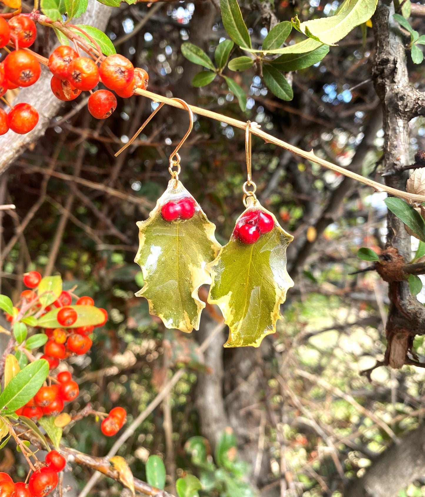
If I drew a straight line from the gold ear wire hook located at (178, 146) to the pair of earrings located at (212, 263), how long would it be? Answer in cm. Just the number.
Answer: 3.1
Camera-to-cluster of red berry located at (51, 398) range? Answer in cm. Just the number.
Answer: 15.2
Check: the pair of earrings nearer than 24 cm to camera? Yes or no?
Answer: Yes.
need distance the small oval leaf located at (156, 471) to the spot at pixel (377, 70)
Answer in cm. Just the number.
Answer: 16.4
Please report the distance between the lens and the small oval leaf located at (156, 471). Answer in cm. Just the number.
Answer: 19.2
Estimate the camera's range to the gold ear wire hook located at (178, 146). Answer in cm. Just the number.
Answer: 12.6
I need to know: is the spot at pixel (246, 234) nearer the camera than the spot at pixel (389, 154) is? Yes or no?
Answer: Yes.
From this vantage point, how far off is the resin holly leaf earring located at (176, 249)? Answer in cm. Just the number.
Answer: 13.1
